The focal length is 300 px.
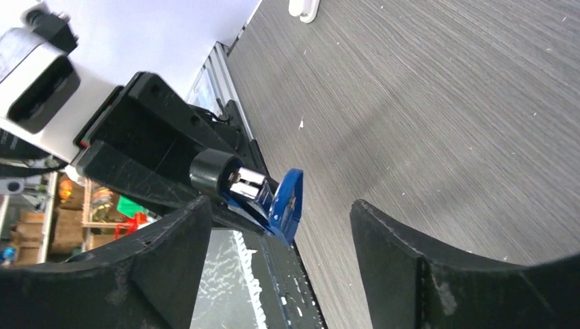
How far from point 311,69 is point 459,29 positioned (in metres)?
0.21

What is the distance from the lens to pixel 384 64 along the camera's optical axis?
0.36 meters

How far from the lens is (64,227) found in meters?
3.32

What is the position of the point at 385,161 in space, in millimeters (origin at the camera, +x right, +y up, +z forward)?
(113, 8, 339)

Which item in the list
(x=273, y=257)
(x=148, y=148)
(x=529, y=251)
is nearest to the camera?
(x=148, y=148)

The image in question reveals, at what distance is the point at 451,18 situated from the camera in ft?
1.00

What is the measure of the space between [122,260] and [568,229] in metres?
0.29

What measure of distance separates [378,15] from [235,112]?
12.67 inches

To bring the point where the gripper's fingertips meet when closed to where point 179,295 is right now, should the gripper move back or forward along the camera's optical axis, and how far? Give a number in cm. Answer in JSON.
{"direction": "back", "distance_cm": 4.6}

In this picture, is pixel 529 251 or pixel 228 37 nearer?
pixel 529 251

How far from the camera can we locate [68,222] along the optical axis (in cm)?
336.9

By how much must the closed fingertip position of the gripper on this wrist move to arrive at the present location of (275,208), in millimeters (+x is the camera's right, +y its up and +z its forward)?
(-3, -4, 12)

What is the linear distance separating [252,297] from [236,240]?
103mm

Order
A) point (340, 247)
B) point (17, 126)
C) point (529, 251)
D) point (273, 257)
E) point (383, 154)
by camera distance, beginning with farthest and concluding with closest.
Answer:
point (273, 257)
point (340, 247)
point (383, 154)
point (529, 251)
point (17, 126)

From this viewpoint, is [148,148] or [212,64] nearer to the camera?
[148,148]

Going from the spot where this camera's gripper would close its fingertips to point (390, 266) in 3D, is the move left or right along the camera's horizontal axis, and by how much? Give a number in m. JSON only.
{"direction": "right", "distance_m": 0.036}

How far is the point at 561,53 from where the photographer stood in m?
0.23

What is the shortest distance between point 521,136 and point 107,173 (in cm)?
31.4

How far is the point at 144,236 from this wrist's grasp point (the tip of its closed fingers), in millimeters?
70

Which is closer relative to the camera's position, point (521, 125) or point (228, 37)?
point (521, 125)

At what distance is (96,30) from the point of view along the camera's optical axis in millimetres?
619

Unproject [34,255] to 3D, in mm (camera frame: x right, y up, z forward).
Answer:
(-2620, -905, 3042)

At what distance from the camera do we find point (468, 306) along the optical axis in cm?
5.6

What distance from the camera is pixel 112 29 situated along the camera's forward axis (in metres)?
0.63

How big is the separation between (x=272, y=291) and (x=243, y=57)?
0.46 meters

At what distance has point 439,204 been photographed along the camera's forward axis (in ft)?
0.94

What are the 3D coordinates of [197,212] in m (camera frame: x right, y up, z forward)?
(-0.037, -0.018, 0.124)
